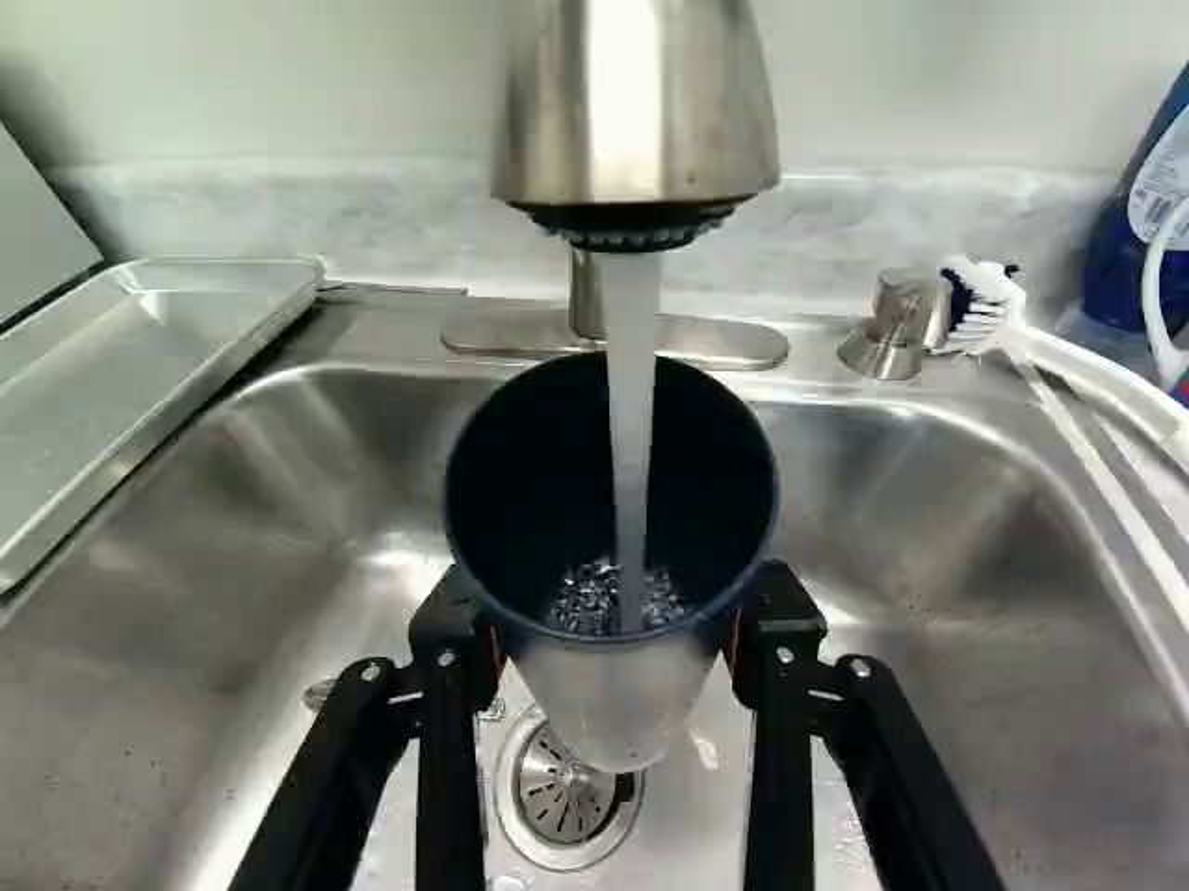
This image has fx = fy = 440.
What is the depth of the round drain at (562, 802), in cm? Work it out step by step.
Real span ≈ 10.5 cm
Opposite edges: (499, 763), (621, 839)
Apparent span = √((621 − 499)² + (839 − 763)²) = 144 px
Depth = focal length × real span ÷ apparent span = 440 × 10.5 ÷ 144 = 32.1 cm
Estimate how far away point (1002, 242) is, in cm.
31.6
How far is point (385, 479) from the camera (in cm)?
40.6
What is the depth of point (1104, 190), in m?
0.29
